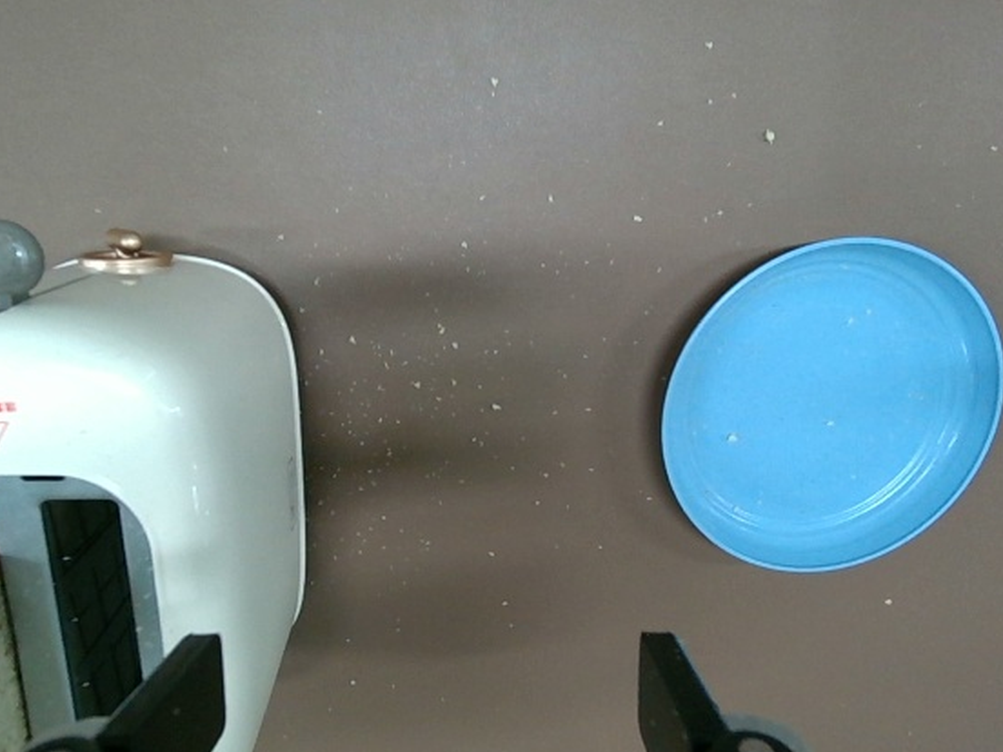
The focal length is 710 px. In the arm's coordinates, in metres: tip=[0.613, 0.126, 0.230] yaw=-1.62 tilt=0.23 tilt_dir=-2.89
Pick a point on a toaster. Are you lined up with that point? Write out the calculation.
Toaster: at (106, 402)
Where the gripper would land: (428, 368)
Error right in the picture ≈ -0.099 m
Error up in the picture ≈ 0.039 m (measured parallel to the ground, though from here the point appears below the landing spot)
Picture right, in the arm's axes = (cos(yaw), sin(yaw)) = (cos(-1.62), sin(-1.62)) = (-0.049, -0.999)
Picture up, in the arm's axes = (-sin(yaw), cos(yaw)) = (0.999, -0.049)
Move = error right × picture right + error up × picture up = -0.099 × (-0.049, -0.999) + 0.039 × (0.999, -0.049) = (0.044, 0.097) m
New position = tip + move = (0.613, 0.126) + (0.044, 0.097) = (0.657, 0.223) m
Distance to move = √(0.044² + 0.097²) = 0.107 m
Lined up (within 0.02 m)? 0.107 ≥ 0.02, so no
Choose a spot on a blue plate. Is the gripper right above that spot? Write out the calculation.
Blue plate: at (838, 387)
Where the gripper would land: (428, 368)
Error right in the picture ≈ 0.235 m
Error up in the picture ≈ -0.022 m
Picture right, in the arm's axes = (cos(yaw), sin(yaw)) = (cos(-1.62), sin(-1.62)) = (-0.049, -0.999)
Picture up, in the arm's axes = (-sin(yaw), cos(yaw)) = (0.999, -0.049)
Move = error right × picture right + error up × picture up = 0.235 × (-0.049, -0.999) + (-0.022) × (0.999, -0.049) = (-0.033, -0.234) m
New position = tip + move = (0.613, 0.126) + (-0.033, -0.234) = (0.580, -0.108) m
Distance to move = √((-0.033)² + (-0.234)²) = 0.236 m
Lined up (within 0.02 m)? 0.236 ≥ 0.02, so no
